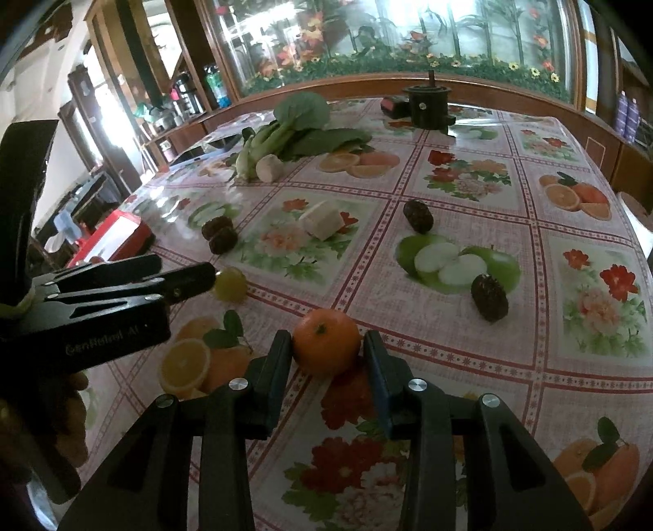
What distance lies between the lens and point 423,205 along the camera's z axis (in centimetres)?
16.4

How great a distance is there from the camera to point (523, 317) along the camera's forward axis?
10.8cm

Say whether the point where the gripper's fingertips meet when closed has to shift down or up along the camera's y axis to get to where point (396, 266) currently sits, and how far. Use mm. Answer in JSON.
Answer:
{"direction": "up", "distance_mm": 40}

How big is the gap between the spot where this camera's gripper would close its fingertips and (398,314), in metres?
0.042

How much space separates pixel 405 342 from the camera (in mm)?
123

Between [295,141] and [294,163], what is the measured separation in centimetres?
5.1

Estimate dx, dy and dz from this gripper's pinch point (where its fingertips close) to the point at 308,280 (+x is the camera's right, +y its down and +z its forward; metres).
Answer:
(-0.011, -0.031, 0.035)

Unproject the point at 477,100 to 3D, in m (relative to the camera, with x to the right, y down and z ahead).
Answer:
(0.627, -0.703, 0.704)

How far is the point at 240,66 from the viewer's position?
1.031 meters

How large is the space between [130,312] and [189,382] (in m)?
0.082

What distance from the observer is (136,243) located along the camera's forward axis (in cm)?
23.5

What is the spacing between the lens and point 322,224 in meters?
0.174

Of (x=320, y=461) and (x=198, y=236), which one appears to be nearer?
(x=320, y=461)

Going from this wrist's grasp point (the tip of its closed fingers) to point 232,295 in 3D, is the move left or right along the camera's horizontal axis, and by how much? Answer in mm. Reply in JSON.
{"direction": "left", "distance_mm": 62}

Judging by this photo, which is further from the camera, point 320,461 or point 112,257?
point 112,257

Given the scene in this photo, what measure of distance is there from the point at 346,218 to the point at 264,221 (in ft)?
0.245

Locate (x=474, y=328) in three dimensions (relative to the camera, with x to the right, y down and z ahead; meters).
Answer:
(0.081, 0.030, 0.116)

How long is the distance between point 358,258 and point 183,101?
6.498 ft

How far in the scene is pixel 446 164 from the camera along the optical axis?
221mm

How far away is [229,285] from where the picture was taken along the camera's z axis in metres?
0.154

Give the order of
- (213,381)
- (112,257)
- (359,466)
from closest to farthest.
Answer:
(359,466)
(213,381)
(112,257)

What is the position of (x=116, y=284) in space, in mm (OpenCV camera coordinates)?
(-153, 9, 138)

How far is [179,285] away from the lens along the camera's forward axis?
0.118 meters

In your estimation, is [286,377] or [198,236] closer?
[286,377]

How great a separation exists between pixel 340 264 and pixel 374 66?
45.36 inches

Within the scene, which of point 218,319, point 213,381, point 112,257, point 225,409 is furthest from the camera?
point 112,257

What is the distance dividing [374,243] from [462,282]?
66mm
